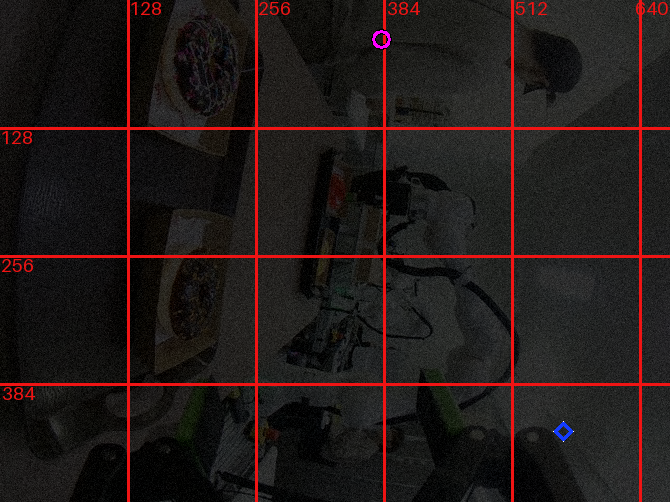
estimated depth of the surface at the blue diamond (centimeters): 224.0
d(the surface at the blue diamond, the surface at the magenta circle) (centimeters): 282.1
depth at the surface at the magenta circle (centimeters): 83.8
